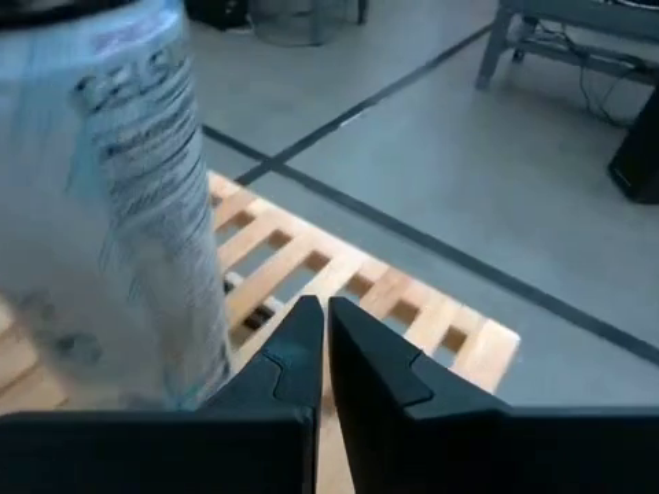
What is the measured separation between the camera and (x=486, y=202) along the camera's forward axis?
1932 mm

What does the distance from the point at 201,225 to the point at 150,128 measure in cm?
3.3

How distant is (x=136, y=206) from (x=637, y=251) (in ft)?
6.826

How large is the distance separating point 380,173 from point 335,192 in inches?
10.08

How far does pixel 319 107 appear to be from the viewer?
2429 millimetres

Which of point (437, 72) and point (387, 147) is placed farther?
point (437, 72)

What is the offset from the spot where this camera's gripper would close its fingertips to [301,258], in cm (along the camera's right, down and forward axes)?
(-1.7, -1.1, 13.4)

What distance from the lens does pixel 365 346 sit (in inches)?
3.07

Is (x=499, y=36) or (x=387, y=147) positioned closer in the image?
(x=387, y=147)

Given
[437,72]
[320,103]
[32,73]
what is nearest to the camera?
[32,73]

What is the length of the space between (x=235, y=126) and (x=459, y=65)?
1571 millimetres

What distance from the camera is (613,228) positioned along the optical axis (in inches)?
73.61

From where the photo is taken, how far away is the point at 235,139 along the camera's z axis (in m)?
2.159

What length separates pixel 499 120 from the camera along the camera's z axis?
95.78 inches

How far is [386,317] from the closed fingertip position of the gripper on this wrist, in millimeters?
119

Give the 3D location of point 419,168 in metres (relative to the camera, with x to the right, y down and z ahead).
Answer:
(0.406, -0.362, 2.083)

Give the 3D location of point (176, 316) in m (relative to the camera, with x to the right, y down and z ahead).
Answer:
(-0.038, 0.017, 0.109)

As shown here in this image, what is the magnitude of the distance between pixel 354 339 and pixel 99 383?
0.243 feet

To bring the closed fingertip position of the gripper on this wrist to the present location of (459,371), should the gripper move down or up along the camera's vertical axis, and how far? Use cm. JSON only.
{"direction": "down", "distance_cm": 3.7}

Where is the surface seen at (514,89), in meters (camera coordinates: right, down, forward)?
(1.073, -0.920, 2.689)

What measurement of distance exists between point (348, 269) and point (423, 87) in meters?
2.664

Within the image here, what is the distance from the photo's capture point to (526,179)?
2.071m

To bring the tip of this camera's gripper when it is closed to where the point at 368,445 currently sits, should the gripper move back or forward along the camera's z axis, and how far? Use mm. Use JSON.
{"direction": "back", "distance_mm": 36}

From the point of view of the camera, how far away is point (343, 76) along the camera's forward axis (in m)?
2.720

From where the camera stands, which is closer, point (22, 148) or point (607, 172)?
point (22, 148)

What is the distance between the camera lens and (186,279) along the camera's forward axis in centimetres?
10.5

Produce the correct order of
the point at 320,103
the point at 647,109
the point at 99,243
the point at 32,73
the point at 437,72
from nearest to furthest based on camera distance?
the point at 32,73
the point at 99,243
the point at 647,109
the point at 320,103
the point at 437,72
